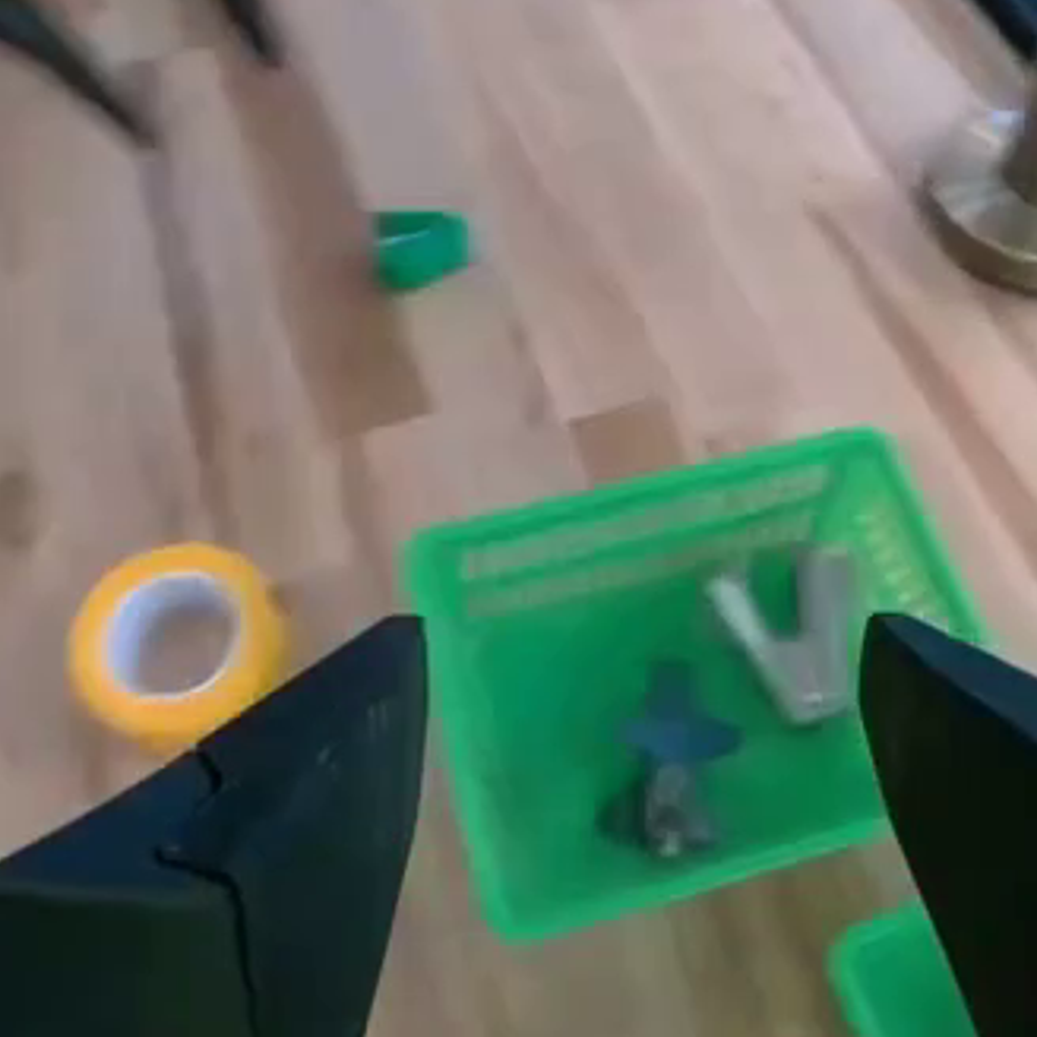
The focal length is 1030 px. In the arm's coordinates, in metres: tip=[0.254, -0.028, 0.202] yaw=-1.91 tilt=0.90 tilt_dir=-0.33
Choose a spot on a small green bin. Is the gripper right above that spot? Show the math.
Small green bin: pixel (561, 583)
Where the gripper would land: (616, 901)
Error right in the picture ≈ -0.014 m
Error up in the picture ≈ 0.099 m
Picture right, in the arm's axes = (cos(yaw), sin(yaw)) = (cos(-1.91), sin(-1.91)) = (-0.333, -0.943)
Picture up, in the arm's axes = (-sin(yaw), cos(yaw)) = (0.943, -0.333)
Move = error right × picture right + error up × picture up = -0.014 × (-0.333, -0.943) + 0.099 × (0.943, -0.333) = (0.098, -0.020) m
New position = tip + move = (0.254, -0.028) + (0.098, -0.020) = (0.352, -0.048) m
Distance to move = √(0.098² + (-0.020)²) = 0.100 m
Lined up (within 0.02 m)? 0.100 ≥ 0.02, so no
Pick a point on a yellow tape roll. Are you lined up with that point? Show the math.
Yellow tape roll: pixel (188, 576)
Where the gripper would land: (616, 901)
Error right in the picture ≈ -0.132 m
Error up in the picture ≈ 0.100 m
Picture right, in the arm's axes = (cos(yaw), sin(yaw)) = (cos(-1.91), sin(-1.91)) = (-0.333, -0.943)
Picture up, in the arm's axes = (-sin(yaw), cos(yaw)) = (0.943, -0.333)
Move = error right × picture right + error up × picture up = -0.132 × (-0.333, -0.943) + 0.100 × (0.943, -0.333) = (0.138, 0.091) m
New position = tip + move = (0.254, -0.028) + (0.138, 0.091) = (0.392, 0.063) m
Distance to move = √(0.138² + 0.091²) = 0.165 m
Lined up (within 0.02 m)? 0.165 ≥ 0.02, so no
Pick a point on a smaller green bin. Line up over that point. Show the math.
Smaller green bin: pixel (871, 950)
Where the gripper would land: (616, 901)
Error right in the picture ≈ 0.065 m
Error up in the picture ≈ -0.009 m
Picture right, in the arm's axes = (cos(yaw), sin(yaw)) = (cos(-1.91), sin(-1.91)) = (-0.333, -0.943)
Picture up, in the arm's axes = (-sin(yaw), cos(yaw)) = (0.943, -0.333)
Move = error right × picture right + error up × picture up = 0.065 × (-0.333, -0.943) + (-0.009) × (0.943, -0.333) = (-0.030, -0.058) m
New position = tip + move = (0.254, -0.028) + (-0.030, -0.058) = (0.224, -0.086) m
Distance to move = √((-0.030)² + (-0.058)²) = 0.065 m
Lined up before the move (within 0.02 m)? 0.065 ≥ 0.02, so no
